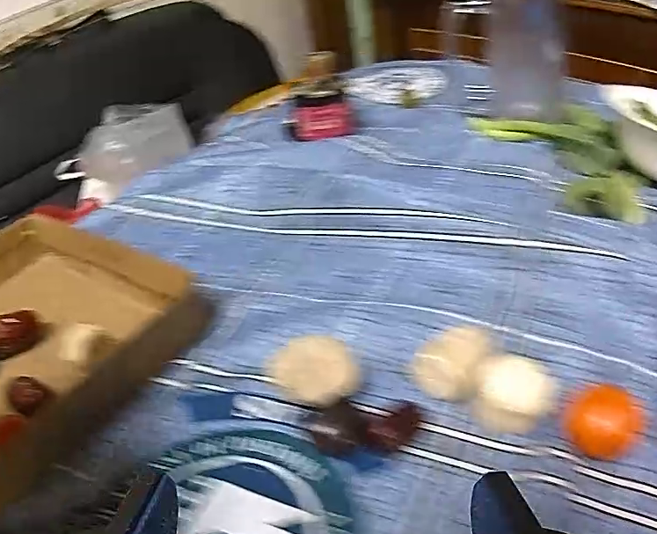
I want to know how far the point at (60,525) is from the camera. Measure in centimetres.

20.2 centimetres.

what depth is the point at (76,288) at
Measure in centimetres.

35.7 centimetres.

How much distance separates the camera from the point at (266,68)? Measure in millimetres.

1425 millimetres.

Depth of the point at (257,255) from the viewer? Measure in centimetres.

37.1 centimetres.

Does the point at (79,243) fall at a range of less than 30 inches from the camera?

Yes.

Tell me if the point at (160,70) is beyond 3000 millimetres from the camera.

No.

